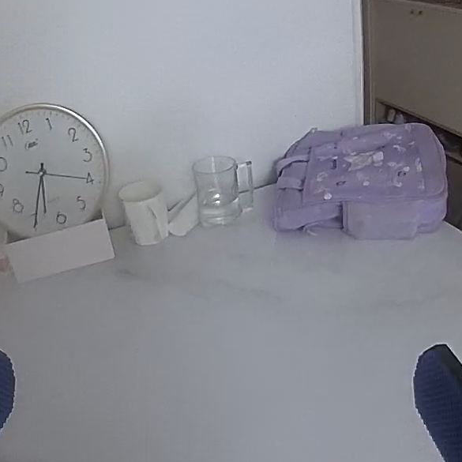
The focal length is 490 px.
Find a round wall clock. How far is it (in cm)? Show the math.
Location: (41, 170)
Edges: (20, 107), (63, 230)
Span in the image = sqrt((63 - 20)^2 + (230 - 107)^2) = 130 px
True span ≈ 24.4 cm
Distance from the camera = focal length * true span / span in the image = 490 * 24.4 / 130 = 92.0 cm
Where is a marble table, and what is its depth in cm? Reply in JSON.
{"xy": [254, 366], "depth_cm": 63.8}
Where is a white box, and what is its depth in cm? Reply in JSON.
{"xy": [61, 257], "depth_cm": 86.5}
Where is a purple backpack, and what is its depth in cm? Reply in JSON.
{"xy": [361, 181], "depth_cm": 86.9}
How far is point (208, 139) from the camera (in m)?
1.010
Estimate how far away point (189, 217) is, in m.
0.958
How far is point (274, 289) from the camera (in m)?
0.775
